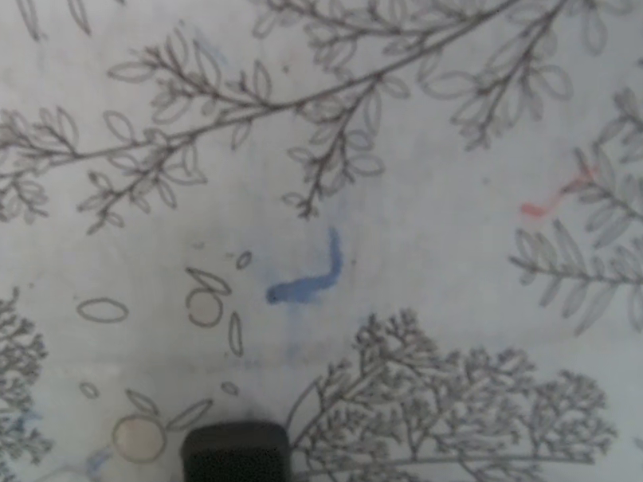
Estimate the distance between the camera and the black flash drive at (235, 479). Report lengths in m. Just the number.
0.083
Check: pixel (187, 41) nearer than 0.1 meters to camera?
Yes
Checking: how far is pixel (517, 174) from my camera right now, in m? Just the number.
0.084
